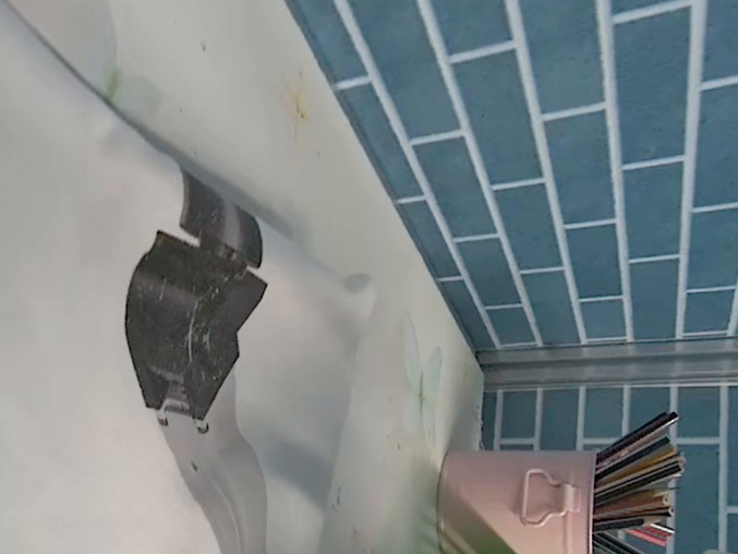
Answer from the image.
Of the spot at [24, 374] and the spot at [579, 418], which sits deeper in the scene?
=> The spot at [579, 418] is further away.
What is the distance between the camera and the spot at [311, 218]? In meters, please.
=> About 0.400 metres.
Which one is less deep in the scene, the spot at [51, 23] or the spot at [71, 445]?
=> The spot at [71, 445] is closer.
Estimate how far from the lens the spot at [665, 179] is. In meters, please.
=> Maybe 0.562 metres.
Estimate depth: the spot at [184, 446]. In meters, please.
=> Roughly 0.218 metres.
